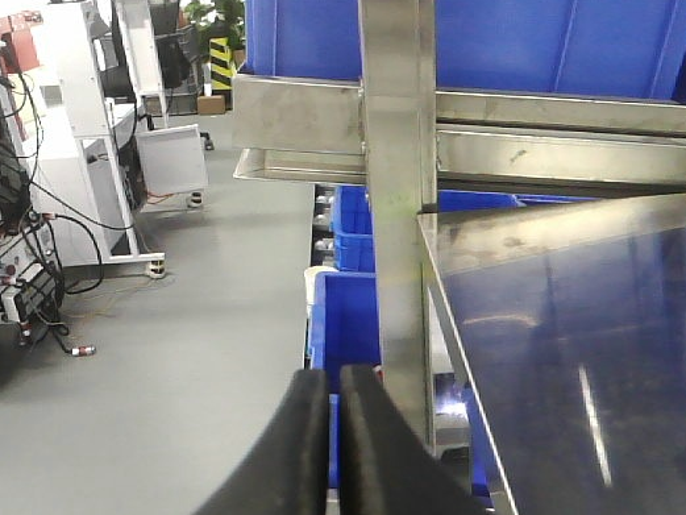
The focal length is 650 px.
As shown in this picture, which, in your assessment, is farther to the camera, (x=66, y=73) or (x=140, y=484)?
(x=66, y=73)

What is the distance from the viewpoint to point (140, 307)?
2104 millimetres

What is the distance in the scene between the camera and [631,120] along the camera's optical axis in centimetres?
63.9

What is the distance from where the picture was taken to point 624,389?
355 millimetres

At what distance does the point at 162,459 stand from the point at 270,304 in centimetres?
69.5

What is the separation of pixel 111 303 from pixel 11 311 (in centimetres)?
40.1

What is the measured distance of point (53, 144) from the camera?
2.172 metres

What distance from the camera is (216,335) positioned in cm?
192.7

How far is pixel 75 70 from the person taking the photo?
2009mm

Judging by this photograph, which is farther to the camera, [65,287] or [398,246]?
[65,287]

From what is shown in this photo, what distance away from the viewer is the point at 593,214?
57.6 cm

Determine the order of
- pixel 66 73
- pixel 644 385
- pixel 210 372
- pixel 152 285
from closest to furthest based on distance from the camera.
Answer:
pixel 644 385 → pixel 210 372 → pixel 66 73 → pixel 152 285

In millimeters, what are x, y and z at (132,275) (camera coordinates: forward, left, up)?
(2311, 751, -66)

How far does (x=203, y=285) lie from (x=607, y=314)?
1.908 meters

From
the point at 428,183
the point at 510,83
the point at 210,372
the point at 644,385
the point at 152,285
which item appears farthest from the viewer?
the point at 152,285

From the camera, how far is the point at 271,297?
2.118 metres

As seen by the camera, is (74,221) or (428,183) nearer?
(428,183)

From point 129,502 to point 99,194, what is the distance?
118.0 centimetres

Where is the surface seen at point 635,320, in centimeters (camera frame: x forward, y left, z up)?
(41.4, -18.3, -4.0)

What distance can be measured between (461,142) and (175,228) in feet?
7.337

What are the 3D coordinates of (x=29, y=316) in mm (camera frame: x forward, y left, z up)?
(1827, 881, -167)

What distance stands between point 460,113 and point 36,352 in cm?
167.2

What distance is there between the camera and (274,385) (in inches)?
66.69
